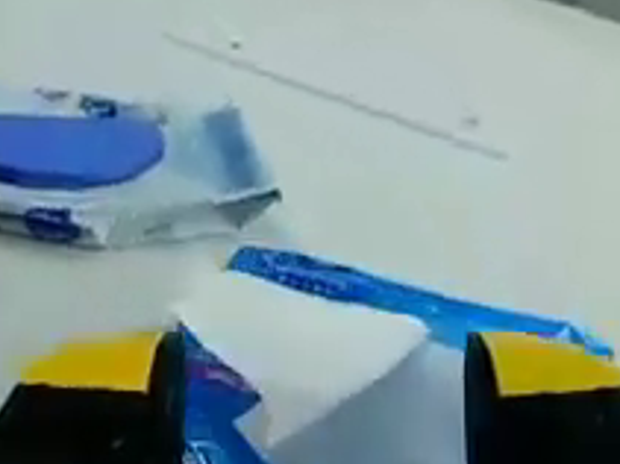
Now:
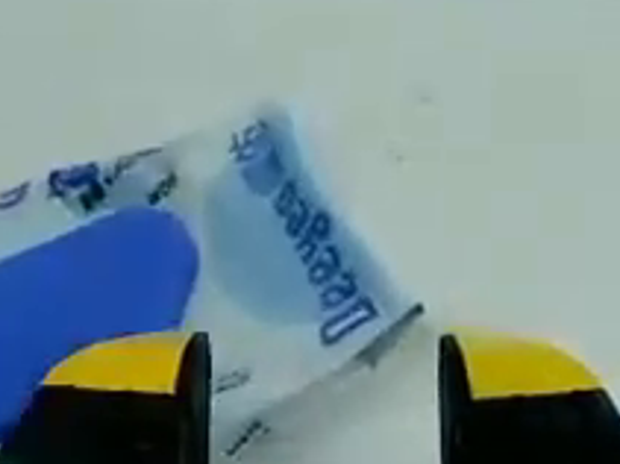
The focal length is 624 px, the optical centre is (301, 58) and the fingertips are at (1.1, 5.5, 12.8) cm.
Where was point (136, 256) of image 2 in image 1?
[125, 139]
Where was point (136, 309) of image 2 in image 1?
[119, 158]
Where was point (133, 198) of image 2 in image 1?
[134, 119]
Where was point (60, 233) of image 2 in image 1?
[78, 117]
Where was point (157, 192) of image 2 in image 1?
[152, 123]
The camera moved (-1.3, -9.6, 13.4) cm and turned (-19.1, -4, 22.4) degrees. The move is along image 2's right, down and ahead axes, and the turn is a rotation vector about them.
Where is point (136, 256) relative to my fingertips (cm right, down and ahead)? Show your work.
Same point in image 1: (125, 139)
Lens distortion: large, but it has little effect on this depth
With the camera's turn undone = (125, 139) rotated by (19.1, 4, -22.4) degrees = (174, -13)
Shift in y = -13 - 256 = -269 px
Pixels from centre = -13 - 58 = -71 px
Depth = (focal length × move down - pixels from centre × move ahead) / shift = (624 × (-9.6) - (-71) × 13.4) / (-269) = (-5990.4 - (-951.4)) / (-269) = -5039 / (-269) = 18.7 cm
Right of the camera ≈ -5.3 cm
Down from the camera ≈ 6.4 cm
From the fingertips = (right, down, depth) - fingertips = (-5.3, 6.4, 18.7) - (1.1, 5.5, 12.8) = (-6.4, 0.9, 5.9) cm
Is that point where the fingertips would close? no
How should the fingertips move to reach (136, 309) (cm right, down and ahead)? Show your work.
Same point in image 1: (119, 158)
Lens distortion: large, but it has little effect on this depth
With the camera's turn undone = (119, 158) rotated by (19.1, 4, -22.4) degrees = (177, 5)
Shift in y = 5 - 309 = -304 px
Pixels from centre = 5 - 58 = -53 px
Depth = (focal length × move down - pixels from centre × move ahead) / shift = (624 × (-9.6) - (-53) × 13.4) / (-304) = (-5990.4 - (-710.2)) / (-304) = -5280.2 / (-304) = 17.4 cm
Right of the camera ≈ -5.0 cm
Down from the camera ≈ 7.7 cm
From the fingertips = (right, down, depth) - fingertips = (-5.0, 7.7, 17.4) - (1.1, 5.5, 12.8) = (-6.1, 2.2, 4.6) cm
Is that point where the fingertips would close? no
